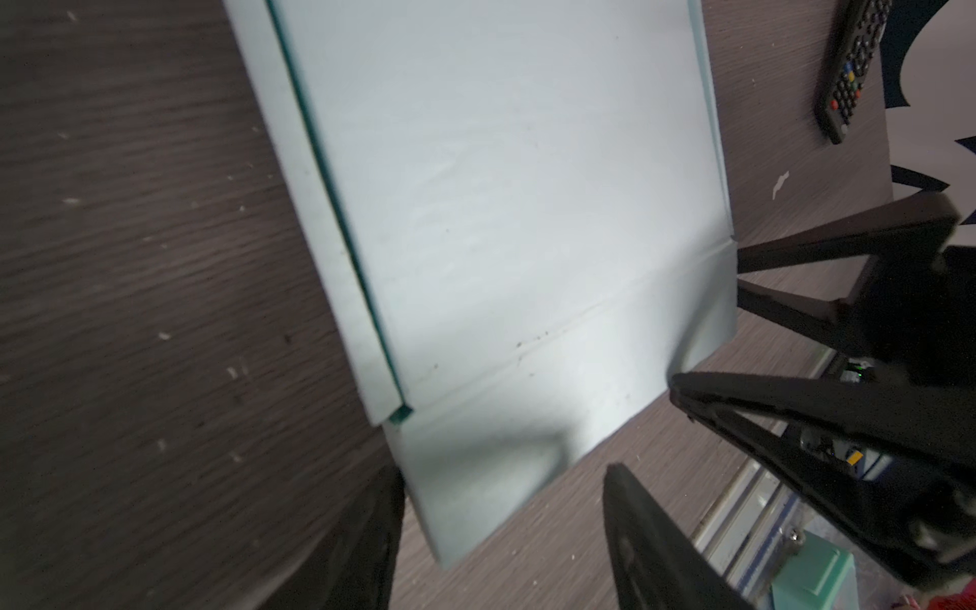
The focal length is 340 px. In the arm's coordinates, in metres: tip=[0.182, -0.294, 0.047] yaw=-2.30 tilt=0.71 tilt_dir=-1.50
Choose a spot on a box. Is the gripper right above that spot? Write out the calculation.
Box: at (527, 184)
Spot straight below the gripper: (497, 488)
Gap right in the picture ~ 0.004 m
Gap up in the picture ~ 0.078 m
Picture right, in the arm's axes = (cos(yaw), sin(yaw)) = (cos(-2.30), sin(-2.30)) = (-0.666, -0.746)
Picture up, in the arm's axes = (-sin(yaw), cos(yaw)) = (0.746, -0.666)
Move = gap right * picture right + gap up * picture up = 0.004 * (-0.666, -0.746) + 0.078 * (0.746, -0.666) = (0.056, -0.055) m
Target = tip + move = (0.182, -0.294) + (0.056, -0.055) = (0.238, -0.349) m
Length of the move = sqrt(0.056**2 + (-0.055)**2) = 0.078 m
Lined up (within 0.02 m)? 0.078 >= 0.02, so no
